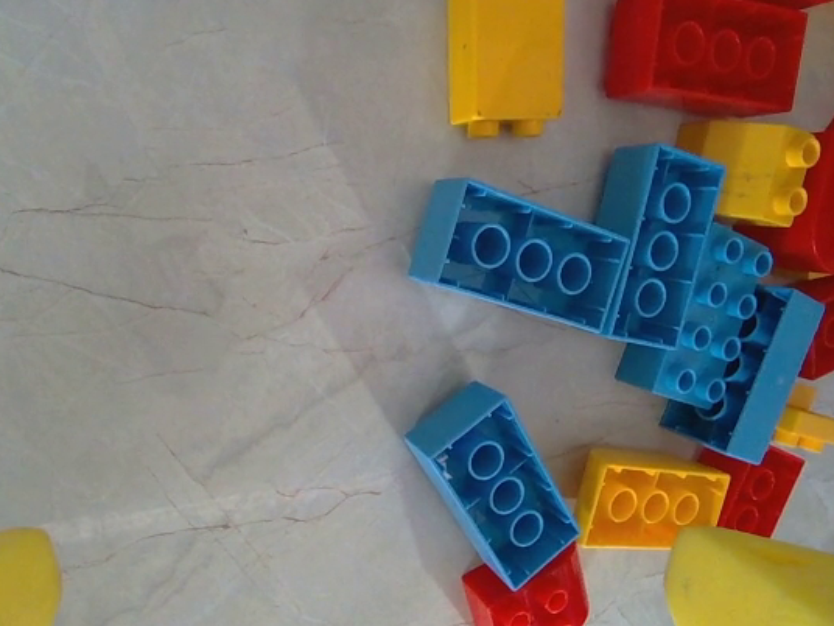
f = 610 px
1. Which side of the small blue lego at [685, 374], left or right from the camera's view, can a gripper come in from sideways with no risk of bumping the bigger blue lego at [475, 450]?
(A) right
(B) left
(A) right
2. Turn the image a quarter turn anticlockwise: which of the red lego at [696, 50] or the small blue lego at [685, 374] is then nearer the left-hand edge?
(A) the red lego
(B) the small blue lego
(A) the red lego
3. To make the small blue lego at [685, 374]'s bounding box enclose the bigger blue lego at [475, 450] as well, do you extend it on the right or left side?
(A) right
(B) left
(B) left
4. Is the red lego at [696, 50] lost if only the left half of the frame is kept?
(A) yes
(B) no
(A) yes
